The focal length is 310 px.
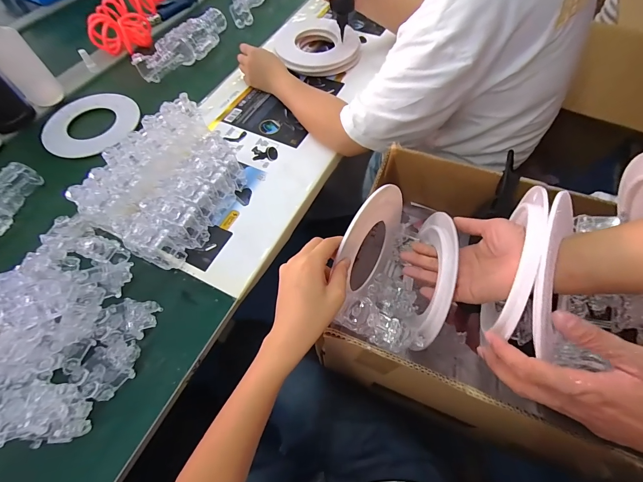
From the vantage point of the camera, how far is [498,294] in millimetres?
316

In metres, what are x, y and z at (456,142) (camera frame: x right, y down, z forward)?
(0.263, -0.192, 0.602)

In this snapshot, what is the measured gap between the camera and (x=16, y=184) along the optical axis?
20.88 inches

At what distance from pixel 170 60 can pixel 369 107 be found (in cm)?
51.1

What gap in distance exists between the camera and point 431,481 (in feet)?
1.463

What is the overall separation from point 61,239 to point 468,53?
0.644 m

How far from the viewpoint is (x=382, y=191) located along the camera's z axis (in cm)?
37.3

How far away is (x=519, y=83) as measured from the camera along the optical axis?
0.467 meters

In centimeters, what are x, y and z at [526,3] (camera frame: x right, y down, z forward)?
(25.7, -29.8, 38.8)

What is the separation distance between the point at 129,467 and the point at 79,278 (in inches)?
9.91

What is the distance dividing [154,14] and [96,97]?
1.075 feet

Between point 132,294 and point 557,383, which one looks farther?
point 132,294

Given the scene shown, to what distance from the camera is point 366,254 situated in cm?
58.0

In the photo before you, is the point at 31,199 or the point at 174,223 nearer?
the point at 174,223

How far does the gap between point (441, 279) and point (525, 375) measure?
0.129 metres

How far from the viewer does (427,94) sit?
455 millimetres

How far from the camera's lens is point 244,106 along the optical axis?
2.187 feet

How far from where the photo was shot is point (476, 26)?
39.7 centimetres

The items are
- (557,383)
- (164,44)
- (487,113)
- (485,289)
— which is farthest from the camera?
(164,44)

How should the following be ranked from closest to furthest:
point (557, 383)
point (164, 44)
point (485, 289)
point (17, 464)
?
point (557, 383), point (485, 289), point (17, 464), point (164, 44)

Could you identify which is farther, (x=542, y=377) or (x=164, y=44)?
(x=164, y=44)

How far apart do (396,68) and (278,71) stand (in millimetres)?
297

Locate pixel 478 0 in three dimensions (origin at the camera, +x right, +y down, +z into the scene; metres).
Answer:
(0.194, -0.298, 0.383)
